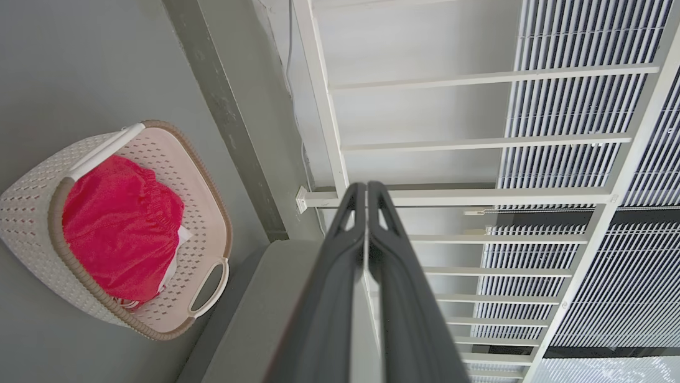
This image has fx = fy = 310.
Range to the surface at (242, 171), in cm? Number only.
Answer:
83.7
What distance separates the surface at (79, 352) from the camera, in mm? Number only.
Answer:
442
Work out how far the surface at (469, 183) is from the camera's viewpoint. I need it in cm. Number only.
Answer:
109.9
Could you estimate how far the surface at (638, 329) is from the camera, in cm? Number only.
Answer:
126.5
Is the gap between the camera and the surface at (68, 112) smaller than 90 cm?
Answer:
yes
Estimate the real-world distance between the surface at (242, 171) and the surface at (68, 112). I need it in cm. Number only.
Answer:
43.1
